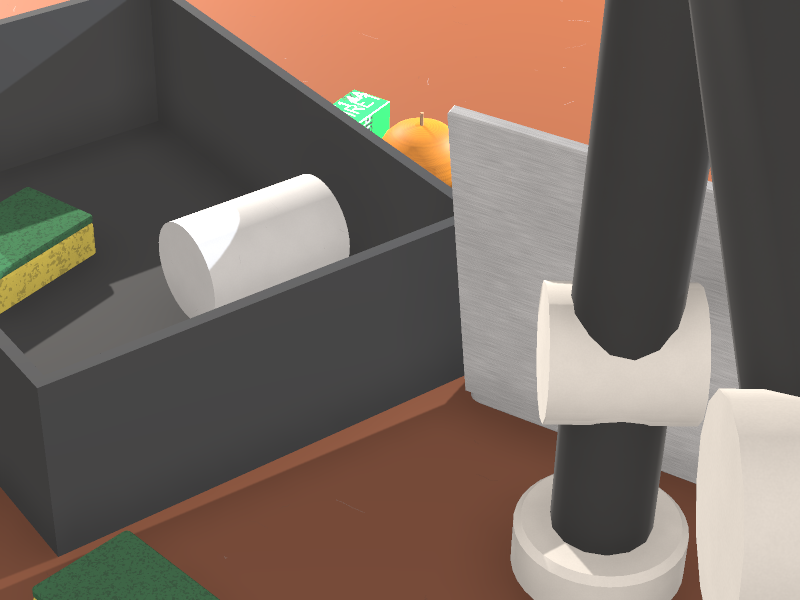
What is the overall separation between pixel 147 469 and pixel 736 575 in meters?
0.564

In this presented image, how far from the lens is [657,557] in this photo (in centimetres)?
95.0

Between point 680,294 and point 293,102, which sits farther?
point 293,102

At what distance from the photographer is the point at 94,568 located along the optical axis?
93.3cm

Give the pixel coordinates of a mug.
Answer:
(252, 243)

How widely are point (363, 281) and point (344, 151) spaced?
0.530ft

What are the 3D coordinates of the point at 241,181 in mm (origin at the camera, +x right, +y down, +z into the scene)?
(-117, -87, 1306)

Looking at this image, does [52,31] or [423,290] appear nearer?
[423,290]

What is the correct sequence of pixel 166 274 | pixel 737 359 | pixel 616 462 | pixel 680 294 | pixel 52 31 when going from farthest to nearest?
1. pixel 52 31
2. pixel 166 274
3. pixel 616 462
4. pixel 680 294
5. pixel 737 359

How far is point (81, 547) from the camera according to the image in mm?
997

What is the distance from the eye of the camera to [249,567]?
98.7 cm

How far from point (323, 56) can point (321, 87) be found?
5.4 centimetres

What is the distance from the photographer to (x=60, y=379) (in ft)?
3.046

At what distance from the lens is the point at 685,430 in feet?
3.360

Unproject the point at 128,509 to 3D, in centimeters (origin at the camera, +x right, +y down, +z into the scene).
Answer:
(-15.4, 11.9, 100.6)

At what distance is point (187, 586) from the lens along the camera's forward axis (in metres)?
0.924

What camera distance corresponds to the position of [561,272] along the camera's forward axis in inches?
39.02

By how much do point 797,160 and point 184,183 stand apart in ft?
2.710
